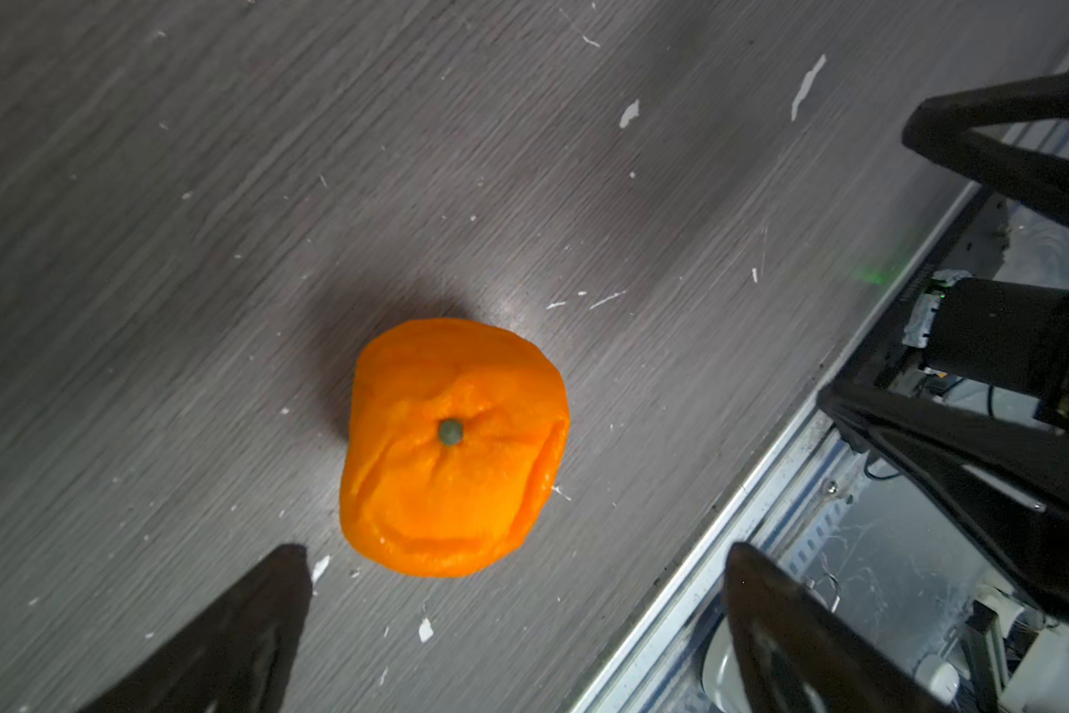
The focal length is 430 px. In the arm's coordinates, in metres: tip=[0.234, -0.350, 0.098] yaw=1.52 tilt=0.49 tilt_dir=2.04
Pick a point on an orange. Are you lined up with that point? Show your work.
Orange: at (462, 415)
Where the gripper would land: (471, 513)
Gap right in the image ≈ 0.000 m
Gap up in the image ≈ 0.025 m
Image right, in the arm's axes = (cos(yaw), sin(yaw)) = (cos(1.52), sin(1.52)) = (0.051, 0.999)
Image up, in the arm's axes = (-sin(yaw), cos(yaw)) = (-0.999, 0.051)
Move = gap right * image right + gap up * image up = 0.000 * (0.051, 0.999) + 0.025 * (-0.999, 0.051) = (-0.025, 0.001) m
Goal = tip + move = (0.234, -0.350) + (-0.025, 0.001) = (0.209, -0.349) m
Length of the move = sqrt((-0.025)^2 + 0.001^2) = 0.025 m
Lined up (within 0.02 m)? 0.025 >= 0.02, so no
